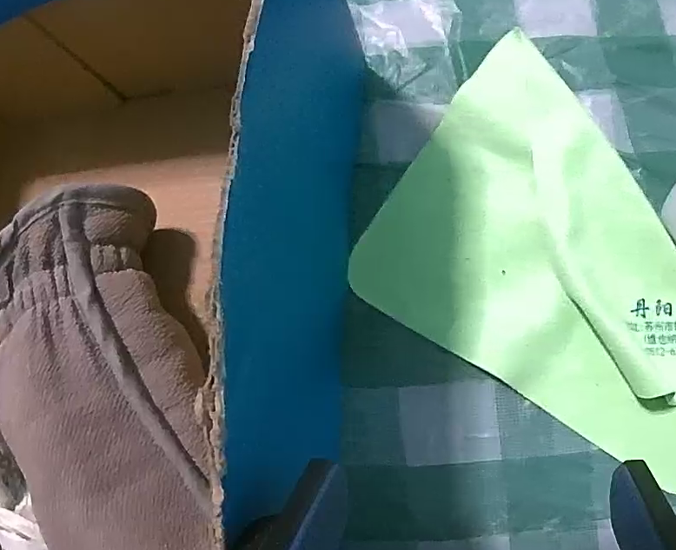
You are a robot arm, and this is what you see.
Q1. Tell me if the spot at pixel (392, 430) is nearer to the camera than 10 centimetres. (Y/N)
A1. N

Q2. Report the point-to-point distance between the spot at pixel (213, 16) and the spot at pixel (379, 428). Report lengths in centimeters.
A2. 16.7 centimetres

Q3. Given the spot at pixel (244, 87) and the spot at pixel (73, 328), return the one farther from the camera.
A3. The spot at pixel (73, 328)

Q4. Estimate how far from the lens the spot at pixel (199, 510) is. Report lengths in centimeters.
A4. 17.4 centimetres

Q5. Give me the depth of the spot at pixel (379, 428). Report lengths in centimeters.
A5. 19.4 centimetres

